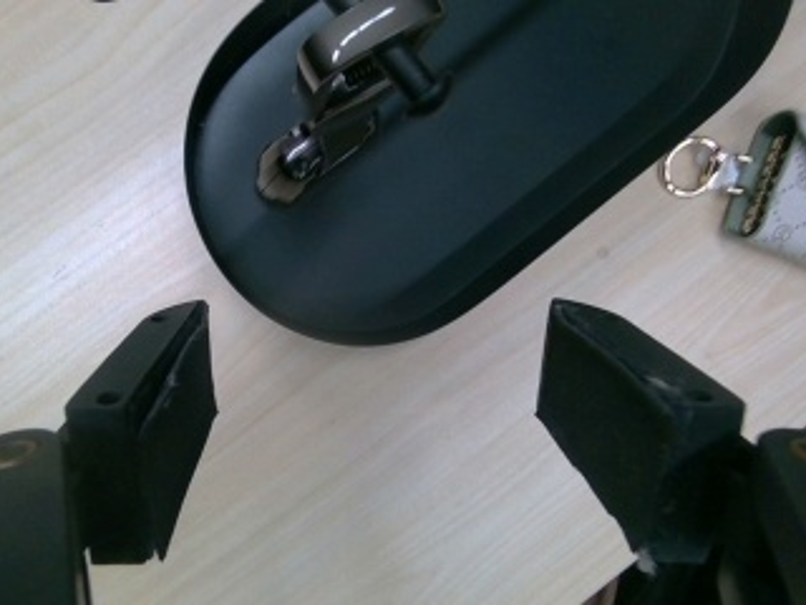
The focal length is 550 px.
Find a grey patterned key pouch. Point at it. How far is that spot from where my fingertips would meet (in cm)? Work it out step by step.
Where the fingertips would meet: at (371, 339), depth ≈ 11.4 cm
Grey patterned key pouch: at (789, 182), depth ≈ 25.8 cm
Forward = object depth - fingertip depth = 25.8 - 11.4 = 14.4 cm
Right of the fingertips ≈ 21.1 cm
Down from the fingertips ≈ -6.5 cm
Distance = √(forward² + right² + down²) = √(14.4² + 21.1² + (-6.5)²) = 26.4 cm
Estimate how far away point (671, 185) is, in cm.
27.1
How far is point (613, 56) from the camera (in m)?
0.26
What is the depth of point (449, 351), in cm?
26.9
